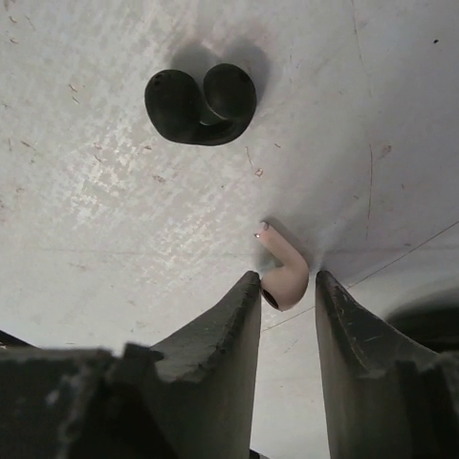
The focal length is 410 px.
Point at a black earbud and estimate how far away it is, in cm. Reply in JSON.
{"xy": [179, 110], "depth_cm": 9.9}
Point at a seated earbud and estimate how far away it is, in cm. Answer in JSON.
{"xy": [286, 277], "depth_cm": 14.1}
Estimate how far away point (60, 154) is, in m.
0.130
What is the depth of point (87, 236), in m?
0.156
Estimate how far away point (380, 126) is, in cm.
10.5
